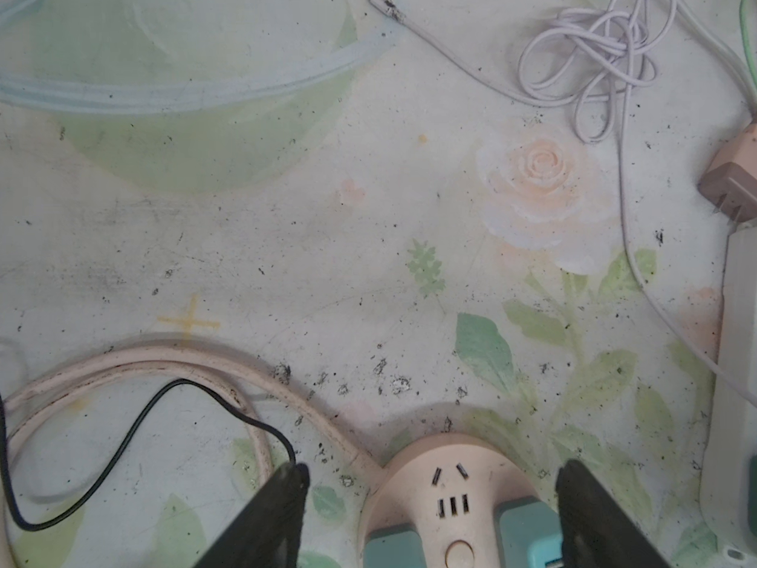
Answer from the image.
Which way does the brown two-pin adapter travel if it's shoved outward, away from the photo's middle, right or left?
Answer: right
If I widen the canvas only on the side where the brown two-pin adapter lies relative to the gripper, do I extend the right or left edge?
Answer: right
